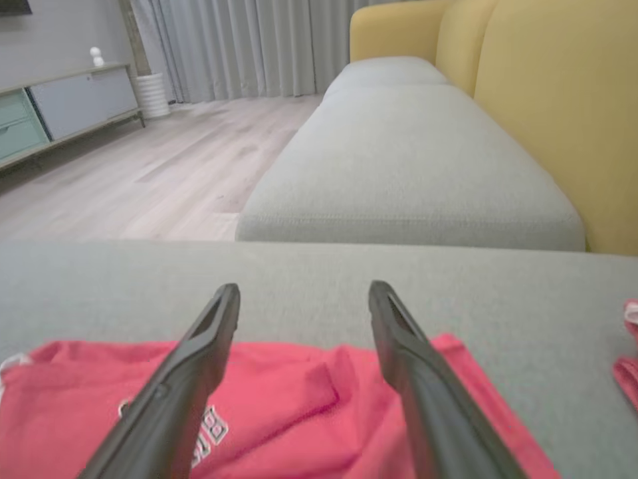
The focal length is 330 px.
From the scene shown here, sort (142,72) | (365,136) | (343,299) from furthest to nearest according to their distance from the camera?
(142,72)
(365,136)
(343,299)

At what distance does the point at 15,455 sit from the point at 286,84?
3709mm

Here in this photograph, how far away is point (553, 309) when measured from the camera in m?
0.279

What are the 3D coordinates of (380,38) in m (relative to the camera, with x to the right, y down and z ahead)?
(0.424, -1.392, 2.404)

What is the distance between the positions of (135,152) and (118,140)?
48.4cm

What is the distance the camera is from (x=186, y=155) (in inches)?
79.47

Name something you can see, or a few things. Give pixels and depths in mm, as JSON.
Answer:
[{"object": "shorts", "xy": [285, 406], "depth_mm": 177}, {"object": "yellow backrest", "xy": [603, 120], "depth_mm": 523}]

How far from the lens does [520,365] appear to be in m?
0.229

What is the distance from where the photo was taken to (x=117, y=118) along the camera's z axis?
2470 mm

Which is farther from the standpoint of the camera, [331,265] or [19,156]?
[19,156]

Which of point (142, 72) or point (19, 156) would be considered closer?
point (19, 156)

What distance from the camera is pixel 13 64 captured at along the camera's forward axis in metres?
1.991

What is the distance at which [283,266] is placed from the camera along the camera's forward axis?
353mm

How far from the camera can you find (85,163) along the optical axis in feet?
6.663

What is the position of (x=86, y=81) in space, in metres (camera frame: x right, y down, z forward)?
(-1.572, -1.073, 2.174)

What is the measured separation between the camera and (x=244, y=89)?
3.539 meters

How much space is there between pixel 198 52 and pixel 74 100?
1.691m

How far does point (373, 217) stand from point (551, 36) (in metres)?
0.601
